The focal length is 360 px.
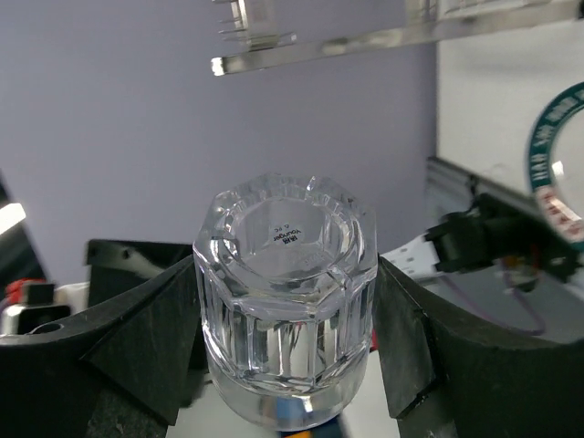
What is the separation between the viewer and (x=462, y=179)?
689 millimetres

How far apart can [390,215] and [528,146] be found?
0.393 metres

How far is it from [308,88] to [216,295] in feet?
2.157

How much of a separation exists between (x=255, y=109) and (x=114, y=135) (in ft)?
0.891

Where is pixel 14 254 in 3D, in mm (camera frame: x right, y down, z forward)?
(-1877, 242, 2336)

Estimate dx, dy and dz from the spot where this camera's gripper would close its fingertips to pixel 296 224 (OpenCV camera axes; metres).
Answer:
(0.004, -0.016, -0.022)

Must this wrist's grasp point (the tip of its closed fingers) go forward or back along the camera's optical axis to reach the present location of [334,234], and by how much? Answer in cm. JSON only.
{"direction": "back", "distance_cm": 2.7}

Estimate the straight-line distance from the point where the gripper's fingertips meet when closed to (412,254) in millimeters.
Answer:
430

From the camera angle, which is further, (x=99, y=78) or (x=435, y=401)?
(x=99, y=78)

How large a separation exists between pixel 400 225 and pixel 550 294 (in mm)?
376

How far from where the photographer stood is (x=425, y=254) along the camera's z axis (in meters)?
0.530

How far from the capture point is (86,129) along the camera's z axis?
664 mm

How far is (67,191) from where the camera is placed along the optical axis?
70.2 cm

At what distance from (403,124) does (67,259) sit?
30.41 inches

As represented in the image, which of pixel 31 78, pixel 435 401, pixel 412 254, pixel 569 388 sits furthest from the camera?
pixel 31 78

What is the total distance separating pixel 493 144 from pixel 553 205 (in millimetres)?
156

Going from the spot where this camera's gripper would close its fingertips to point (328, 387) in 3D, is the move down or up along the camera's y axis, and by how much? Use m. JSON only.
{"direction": "down", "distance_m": 0.039}

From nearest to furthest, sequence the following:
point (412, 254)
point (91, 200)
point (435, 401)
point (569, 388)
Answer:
point (569, 388)
point (435, 401)
point (412, 254)
point (91, 200)

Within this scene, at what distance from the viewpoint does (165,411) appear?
0.100 meters

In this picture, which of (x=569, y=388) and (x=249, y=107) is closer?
(x=569, y=388)

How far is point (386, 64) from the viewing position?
0.713 m

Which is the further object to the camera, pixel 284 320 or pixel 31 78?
pixel 31 78

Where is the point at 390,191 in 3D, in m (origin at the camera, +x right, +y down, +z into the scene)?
(0.209, -0.060, 0.826)

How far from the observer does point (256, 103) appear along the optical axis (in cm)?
70.0

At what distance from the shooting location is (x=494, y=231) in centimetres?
52.3

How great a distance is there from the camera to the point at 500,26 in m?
0.384

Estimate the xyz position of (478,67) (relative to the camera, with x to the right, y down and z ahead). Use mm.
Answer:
(295, -245, 583)
